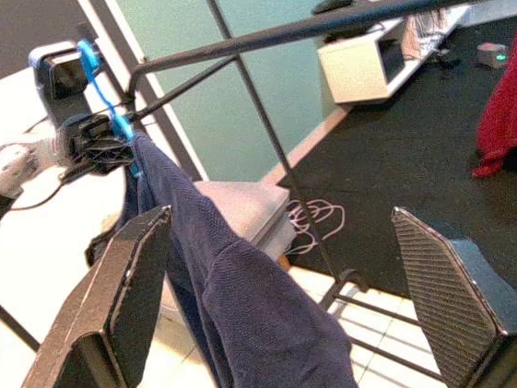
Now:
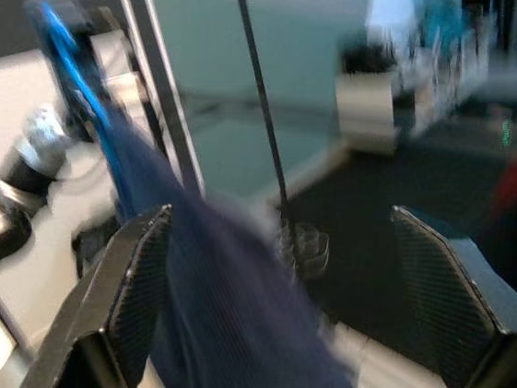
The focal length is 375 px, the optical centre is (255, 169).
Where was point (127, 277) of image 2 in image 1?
on the gripper
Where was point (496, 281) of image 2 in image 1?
on the gripper
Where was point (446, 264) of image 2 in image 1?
on the gripper
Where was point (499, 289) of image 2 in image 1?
on the gripper
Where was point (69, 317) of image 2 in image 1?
on the gripper
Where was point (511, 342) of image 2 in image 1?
on the gripper
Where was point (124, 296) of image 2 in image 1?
on the gripper
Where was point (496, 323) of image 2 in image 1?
on the gripper
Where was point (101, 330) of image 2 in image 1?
on the gripper
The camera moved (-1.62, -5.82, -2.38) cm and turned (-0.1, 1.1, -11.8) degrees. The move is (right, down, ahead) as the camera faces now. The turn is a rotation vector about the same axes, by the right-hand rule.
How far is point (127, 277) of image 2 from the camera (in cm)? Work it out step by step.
In image 1: it moves with the camera, so can't triangulate
Depth by eye ≈ 7.6 cm
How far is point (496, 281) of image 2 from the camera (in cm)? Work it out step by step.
In image 1: it moves with the camera, so can't triangulate
Depth by eye ≈ 7.5 cm
